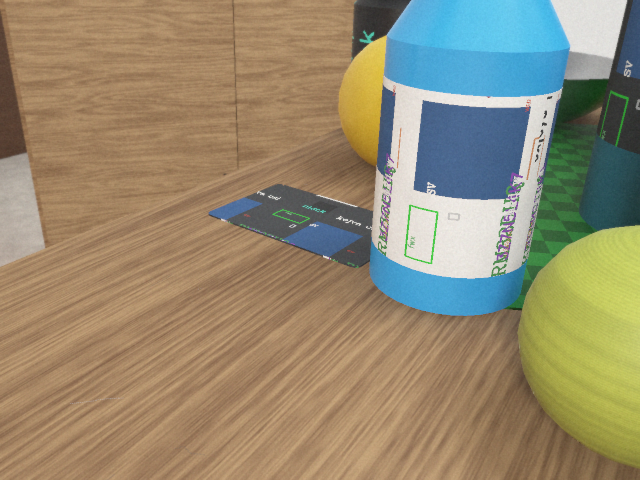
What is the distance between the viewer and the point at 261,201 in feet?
0.982

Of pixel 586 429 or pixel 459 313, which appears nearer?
pixel 586 429

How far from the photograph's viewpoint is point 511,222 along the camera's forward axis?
197 mm

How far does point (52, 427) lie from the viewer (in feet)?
0.512

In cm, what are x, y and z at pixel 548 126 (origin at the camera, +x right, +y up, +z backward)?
(7.2, 3.6, -19.0)

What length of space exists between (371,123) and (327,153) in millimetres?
75

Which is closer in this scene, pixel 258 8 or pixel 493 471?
pixel 493 471

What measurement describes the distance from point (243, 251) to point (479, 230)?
0.332 feet

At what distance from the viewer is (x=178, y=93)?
1213 mm

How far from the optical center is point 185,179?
4.244ft

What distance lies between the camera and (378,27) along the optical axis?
372 mm

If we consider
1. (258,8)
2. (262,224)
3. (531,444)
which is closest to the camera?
(531,444)

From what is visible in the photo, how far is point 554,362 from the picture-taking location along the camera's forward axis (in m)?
0.138

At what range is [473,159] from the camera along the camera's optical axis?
7.26 inches

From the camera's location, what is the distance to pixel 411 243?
0.669 ft

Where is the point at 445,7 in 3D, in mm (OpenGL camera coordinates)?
(37, 69, -177)

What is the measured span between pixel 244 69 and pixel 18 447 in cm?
116.6

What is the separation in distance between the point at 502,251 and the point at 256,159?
3.820 ft

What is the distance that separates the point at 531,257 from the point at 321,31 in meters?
1.111

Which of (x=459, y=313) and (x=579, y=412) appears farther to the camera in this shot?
(x=459, y=313)

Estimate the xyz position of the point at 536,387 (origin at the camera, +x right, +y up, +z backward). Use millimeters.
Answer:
(53, -36, -147)

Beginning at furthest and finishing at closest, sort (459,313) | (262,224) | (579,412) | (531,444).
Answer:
(262,224), (459,313), (531,444), (579,412)

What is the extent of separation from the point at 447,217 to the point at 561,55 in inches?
2.33
